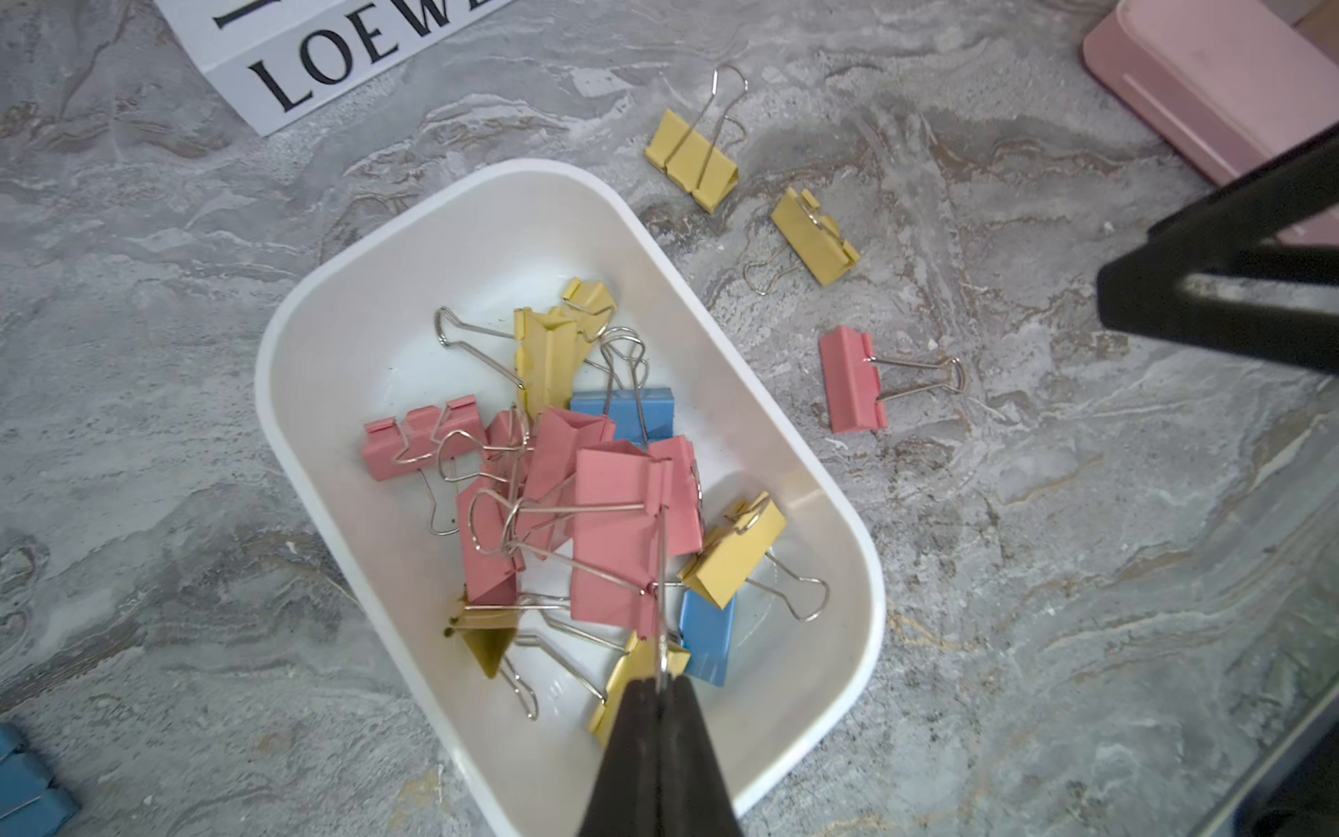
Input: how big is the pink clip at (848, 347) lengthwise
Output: approx. 5.2cm
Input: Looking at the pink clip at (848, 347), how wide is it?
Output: approx. 2.9cm
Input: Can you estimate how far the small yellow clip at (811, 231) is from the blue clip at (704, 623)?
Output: approx. 19.6cm
